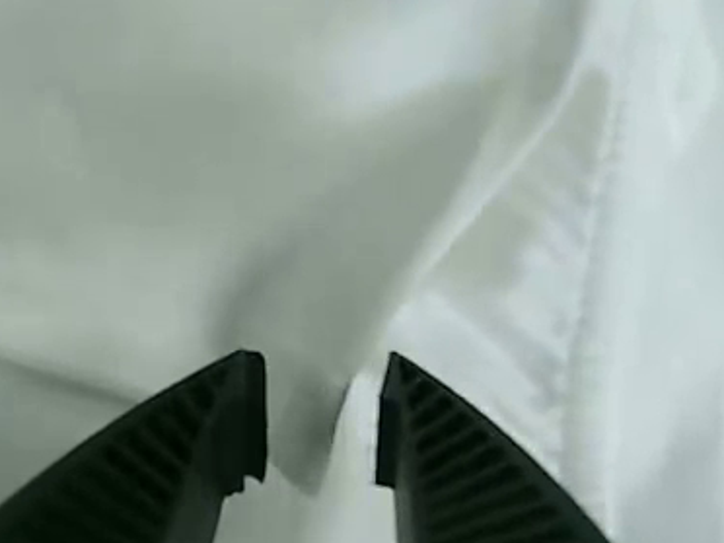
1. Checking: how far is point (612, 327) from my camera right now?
16.6 cm
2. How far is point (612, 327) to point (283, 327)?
6.1 cm
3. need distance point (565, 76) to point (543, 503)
8.2 cm
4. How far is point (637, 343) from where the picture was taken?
17.3 cm
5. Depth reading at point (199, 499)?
11.1 cm
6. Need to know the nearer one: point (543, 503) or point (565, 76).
Point (543, 503)
